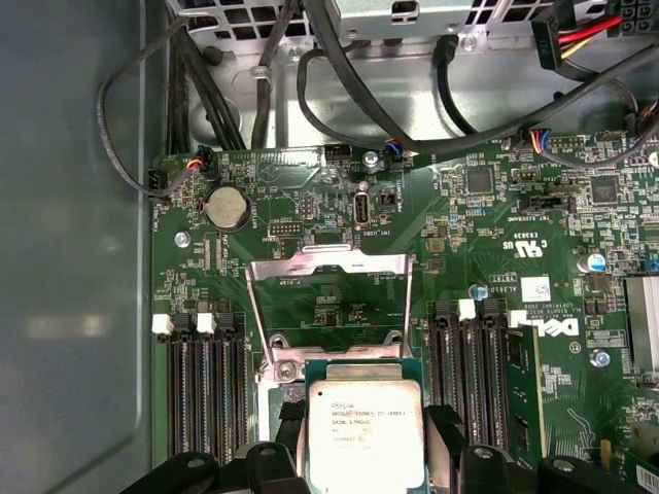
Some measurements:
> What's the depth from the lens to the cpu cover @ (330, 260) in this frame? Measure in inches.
7.7 in
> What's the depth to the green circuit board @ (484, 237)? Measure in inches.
7.6 in
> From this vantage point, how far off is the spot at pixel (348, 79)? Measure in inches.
5.7 in
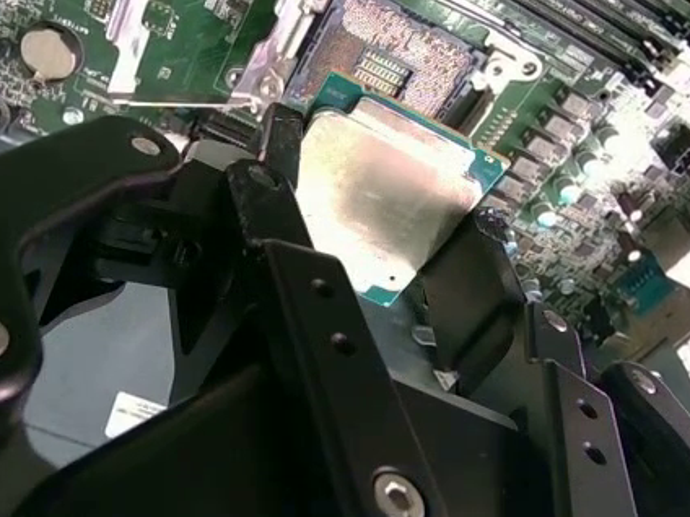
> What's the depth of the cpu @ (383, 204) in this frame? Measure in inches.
6.0 in
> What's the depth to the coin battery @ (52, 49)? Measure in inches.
9.0 in
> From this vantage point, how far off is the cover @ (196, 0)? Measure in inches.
8.8 in
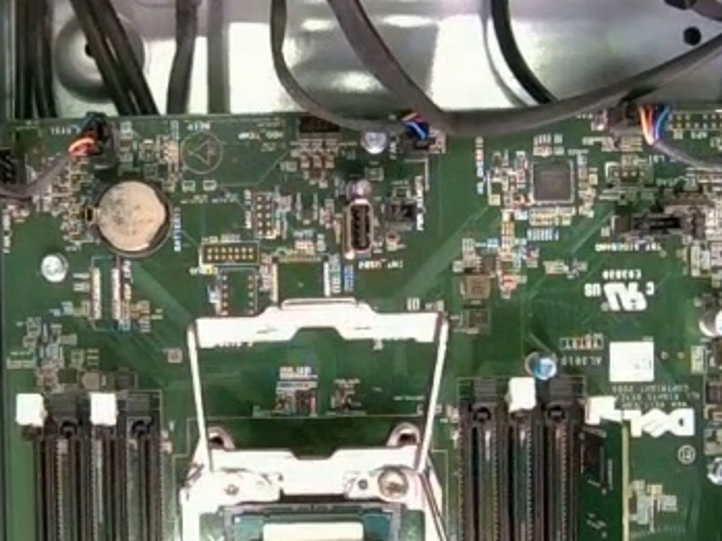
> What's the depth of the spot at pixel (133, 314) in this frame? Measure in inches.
9.3 in
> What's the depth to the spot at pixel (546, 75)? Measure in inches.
10.4 in
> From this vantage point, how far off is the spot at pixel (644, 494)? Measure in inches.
9.7 in
